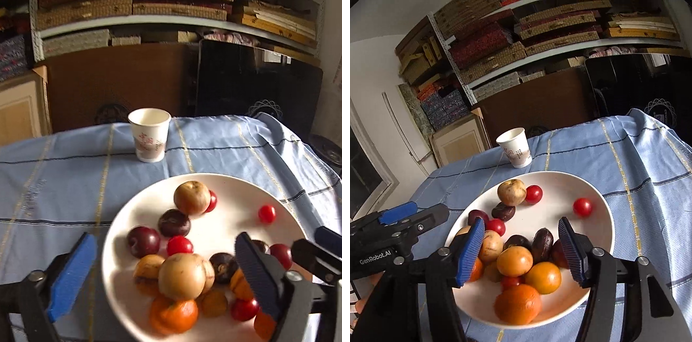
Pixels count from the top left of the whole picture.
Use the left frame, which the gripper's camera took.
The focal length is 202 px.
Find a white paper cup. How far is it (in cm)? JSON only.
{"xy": [150, 135], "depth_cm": 33.1}
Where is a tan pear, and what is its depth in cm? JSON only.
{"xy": [191, 197], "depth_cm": 24.0}
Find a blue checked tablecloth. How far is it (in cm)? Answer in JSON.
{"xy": [20, 196], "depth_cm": 29.9}
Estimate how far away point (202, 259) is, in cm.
18.7
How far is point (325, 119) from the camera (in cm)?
111.6
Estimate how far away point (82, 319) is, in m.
0.17
